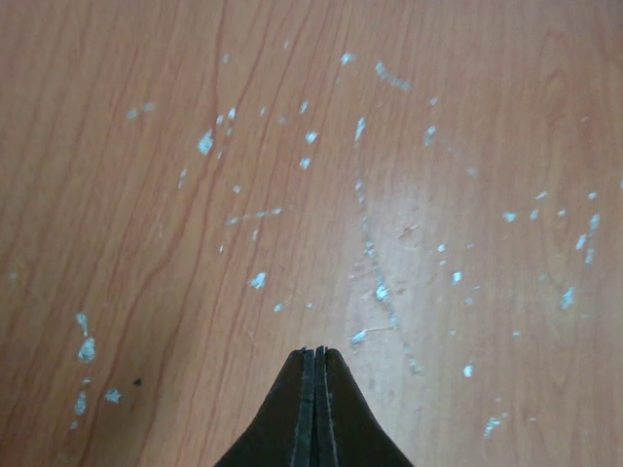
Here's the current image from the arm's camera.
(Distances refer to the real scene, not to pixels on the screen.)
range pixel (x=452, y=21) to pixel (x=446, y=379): 18 centimeters.
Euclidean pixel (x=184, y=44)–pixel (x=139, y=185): 6 centimeters.
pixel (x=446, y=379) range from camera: 16 centimeters.
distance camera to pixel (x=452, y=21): 21 centimeters.
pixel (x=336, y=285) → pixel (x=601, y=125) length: 21 centimeters.
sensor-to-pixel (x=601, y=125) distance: 23 centimeters.
